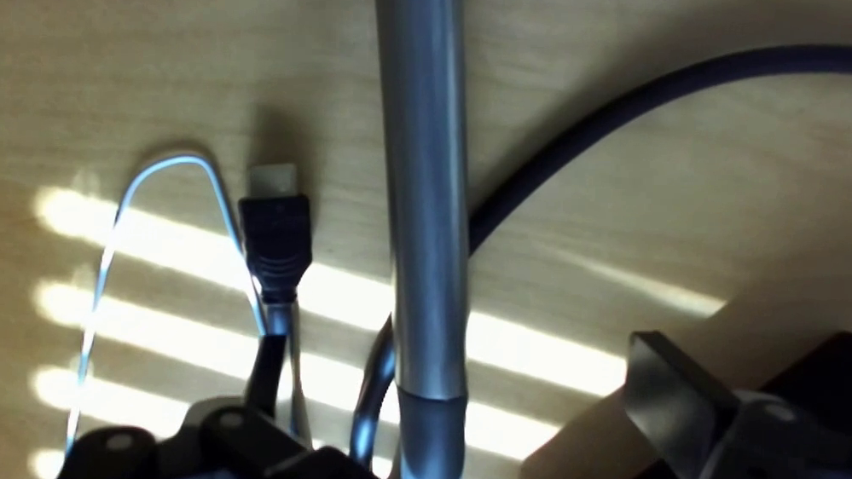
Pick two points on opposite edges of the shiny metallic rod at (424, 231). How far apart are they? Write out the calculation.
Actual size ≈ 2.0 cm
Opposite edges: (390, 233), (466, 230)
Size in the image = √((466 − 390)² + (233 − 230)²) = 76 px
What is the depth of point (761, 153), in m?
0.182
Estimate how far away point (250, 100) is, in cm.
17.9
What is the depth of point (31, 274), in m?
0.192
